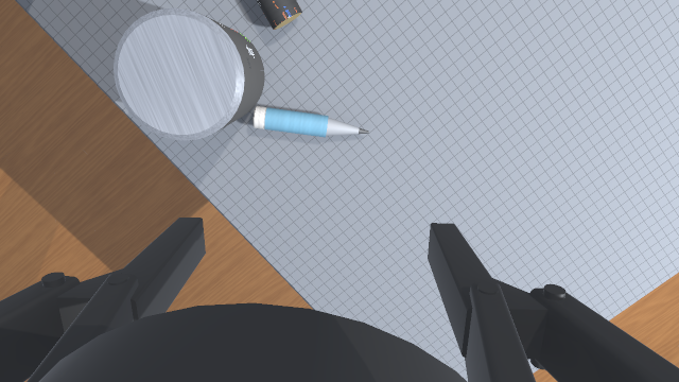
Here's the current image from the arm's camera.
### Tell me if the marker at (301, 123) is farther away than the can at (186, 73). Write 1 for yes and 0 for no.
1

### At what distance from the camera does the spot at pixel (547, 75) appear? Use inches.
15 inches

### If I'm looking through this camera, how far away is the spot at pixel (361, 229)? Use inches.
16 inches

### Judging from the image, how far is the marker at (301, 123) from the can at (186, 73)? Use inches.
5 inches

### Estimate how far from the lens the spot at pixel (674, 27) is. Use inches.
14 inches

